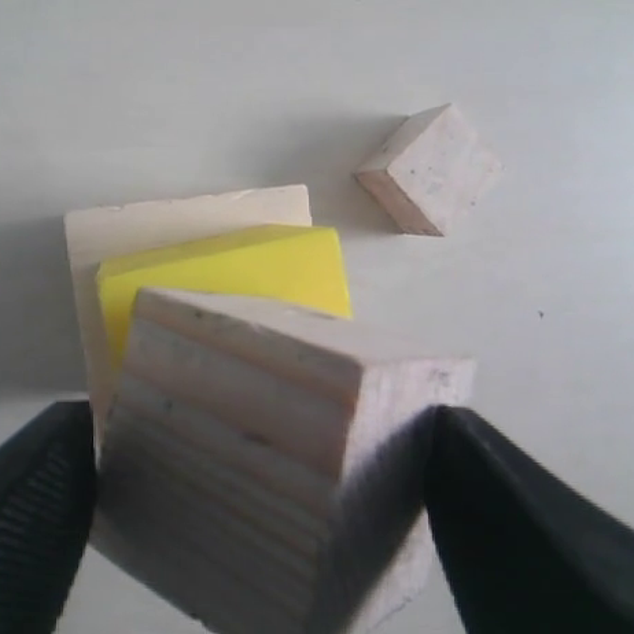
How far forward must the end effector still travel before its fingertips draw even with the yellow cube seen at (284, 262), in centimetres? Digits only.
5
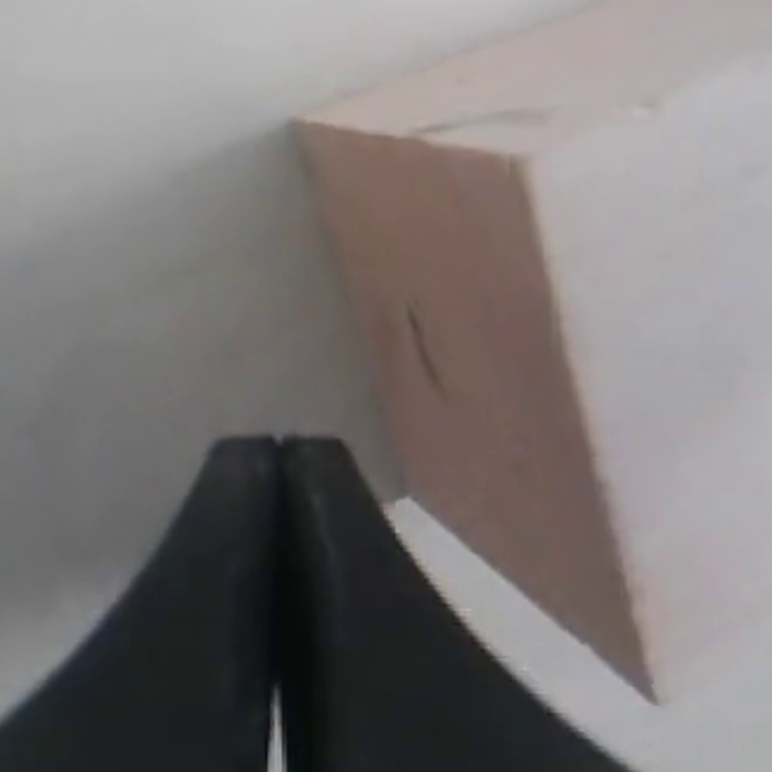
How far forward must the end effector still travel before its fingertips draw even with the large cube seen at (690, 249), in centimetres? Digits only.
3
